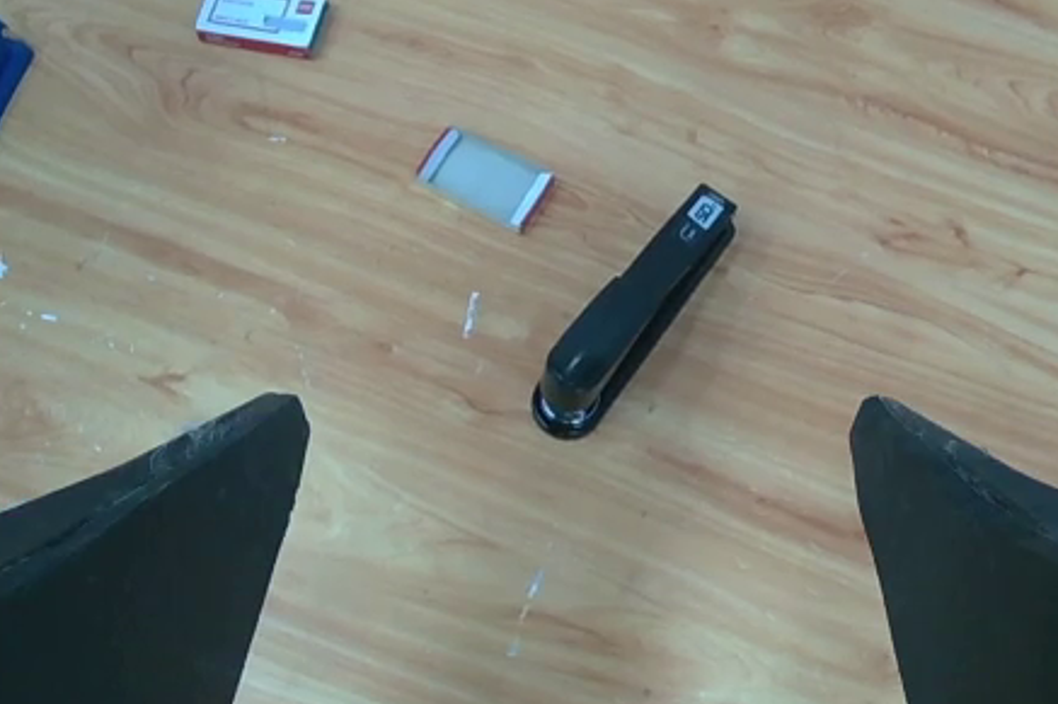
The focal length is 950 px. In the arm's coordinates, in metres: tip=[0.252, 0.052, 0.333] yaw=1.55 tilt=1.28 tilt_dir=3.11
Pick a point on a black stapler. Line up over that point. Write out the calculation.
Black stapler: pixel (630, 315)
Spot straight below the gripper: (560, 613)
Error right in the image ≈ 0.029 m
Error up in the image ≈ 0.131 m
Image right, in the arm's axes = (cos(yaw), sin(yaw)) = (cos(1.55), sin(1.55)) = (0.021, 1.000)
Image up, in the arm's axes = (-sin(yaw), cos(yaw)) = (-1.000, 0.021)
Move = error right × image right + error up × image up = 0.029 × (0.021, 1.000) + 0.131 × (-1.000, 0.021) = (-0.130, 0.032) m
Goal = tip + move = (0.252, 0.052) + (-0.130, 0.032) = (0.122, 0.084) m
Length of the move = √((-0.130)² + 0.032²) = 0.134 m
Lined up before the move (within 0.02 m)? 0.134 ≥ 0.02, so no
